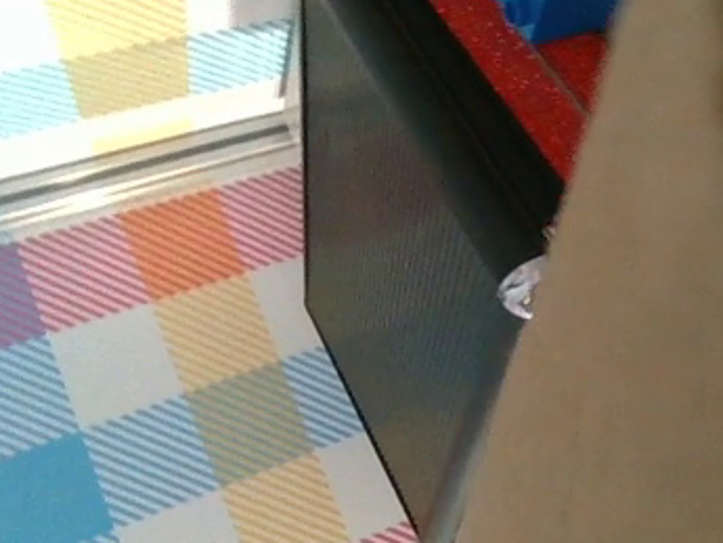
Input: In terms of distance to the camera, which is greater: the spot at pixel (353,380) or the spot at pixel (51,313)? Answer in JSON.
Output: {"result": "spot at pixel (51,313)"}
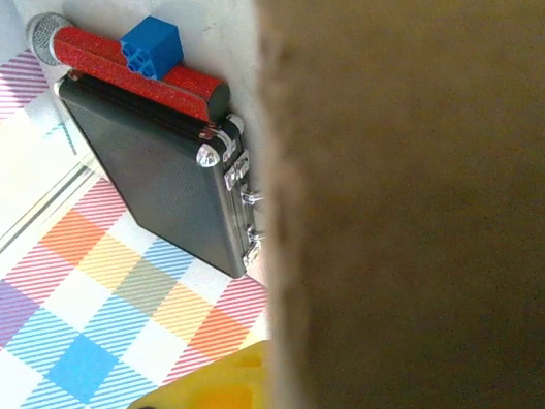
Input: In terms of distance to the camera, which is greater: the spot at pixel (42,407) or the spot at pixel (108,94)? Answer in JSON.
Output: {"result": "spot at pixel (42,407)"}
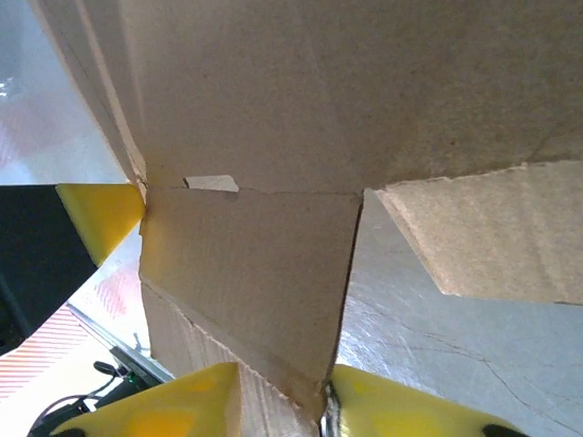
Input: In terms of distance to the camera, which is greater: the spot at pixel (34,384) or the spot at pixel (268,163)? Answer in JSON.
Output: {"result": "spot at pixel (34,384)"}
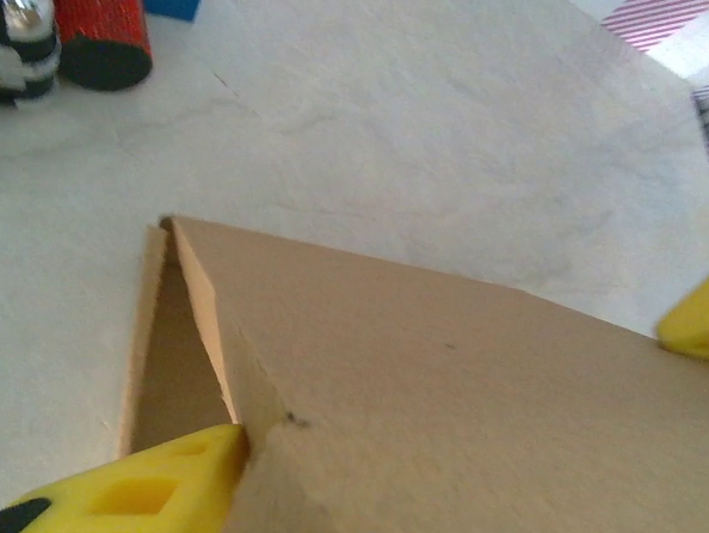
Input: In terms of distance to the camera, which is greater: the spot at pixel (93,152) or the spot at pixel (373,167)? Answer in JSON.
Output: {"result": "spot at pixel (373,167)"}
